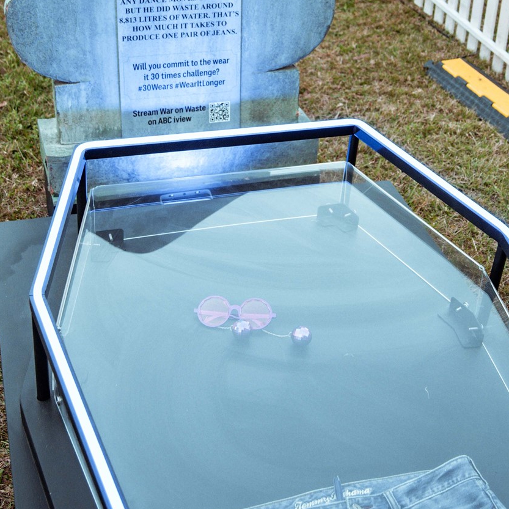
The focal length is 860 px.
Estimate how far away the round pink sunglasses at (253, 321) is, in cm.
243.1
